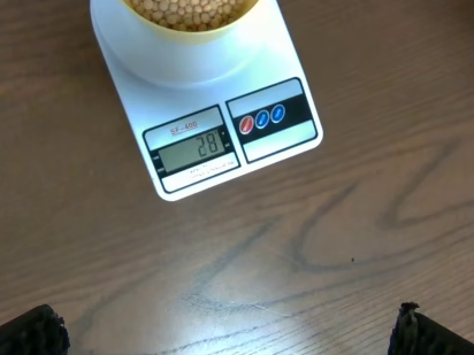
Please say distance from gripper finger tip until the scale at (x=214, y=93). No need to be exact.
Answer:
Close to 25 centimetres.
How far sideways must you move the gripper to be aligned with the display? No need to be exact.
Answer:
Roughly 3 centimetres to the left.
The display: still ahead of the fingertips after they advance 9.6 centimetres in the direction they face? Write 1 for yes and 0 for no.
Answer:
1
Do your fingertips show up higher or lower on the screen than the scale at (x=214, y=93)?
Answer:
The fingertips are lower in the camera image.
